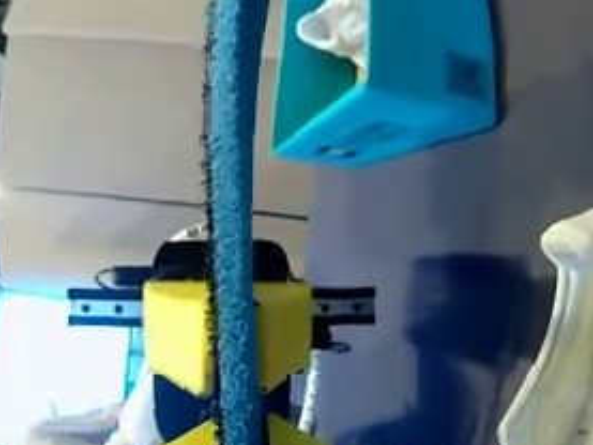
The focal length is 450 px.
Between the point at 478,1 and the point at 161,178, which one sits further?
the point at 161,178

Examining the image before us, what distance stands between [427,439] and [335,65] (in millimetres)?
589

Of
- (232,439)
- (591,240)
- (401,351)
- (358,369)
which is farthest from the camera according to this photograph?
(358,369)

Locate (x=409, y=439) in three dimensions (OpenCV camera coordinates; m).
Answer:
(0.136, 0.246, 0.465)

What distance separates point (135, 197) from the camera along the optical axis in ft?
6.019

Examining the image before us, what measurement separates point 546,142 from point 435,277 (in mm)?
201

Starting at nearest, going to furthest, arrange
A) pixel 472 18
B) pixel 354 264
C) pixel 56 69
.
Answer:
pixel 472 18
pixel 354 264
pixel 56 69

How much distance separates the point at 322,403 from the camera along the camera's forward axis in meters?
0.754

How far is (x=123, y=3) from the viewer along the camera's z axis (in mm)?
1640

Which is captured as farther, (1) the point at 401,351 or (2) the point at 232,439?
(1) the point at 401,351

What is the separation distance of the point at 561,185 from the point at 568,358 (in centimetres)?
15.5

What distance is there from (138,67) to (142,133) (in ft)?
0.918

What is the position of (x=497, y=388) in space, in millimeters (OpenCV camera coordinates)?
(179, 141, 348)

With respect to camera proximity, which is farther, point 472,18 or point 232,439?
point 472,18

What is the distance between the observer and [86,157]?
1740 millimetres

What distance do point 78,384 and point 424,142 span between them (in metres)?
1.723

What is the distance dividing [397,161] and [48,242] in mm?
1738

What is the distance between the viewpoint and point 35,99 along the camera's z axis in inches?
63.79

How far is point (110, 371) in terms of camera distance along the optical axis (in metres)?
1.707

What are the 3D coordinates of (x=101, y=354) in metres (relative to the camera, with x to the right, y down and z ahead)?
(-0.815, 0.553, 1.717)

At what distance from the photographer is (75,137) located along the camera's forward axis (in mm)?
1709

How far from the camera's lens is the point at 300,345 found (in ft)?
0.410

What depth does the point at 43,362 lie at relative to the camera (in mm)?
1605
